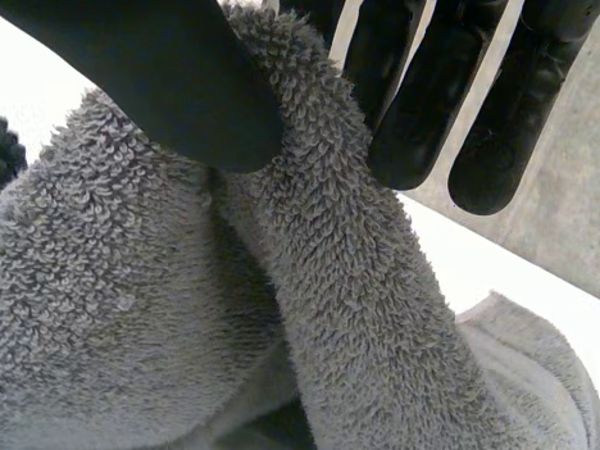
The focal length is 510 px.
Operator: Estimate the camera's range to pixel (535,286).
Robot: 61.2 centimeters
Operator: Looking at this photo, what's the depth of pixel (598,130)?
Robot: 59.5 centimeters
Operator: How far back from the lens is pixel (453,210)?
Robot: 73.9 centimeters
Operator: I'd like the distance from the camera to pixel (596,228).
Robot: 61.3 centimeters
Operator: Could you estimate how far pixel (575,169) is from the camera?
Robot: 62.0 centimeters
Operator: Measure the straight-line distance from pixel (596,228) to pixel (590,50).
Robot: 22.1 centimeters
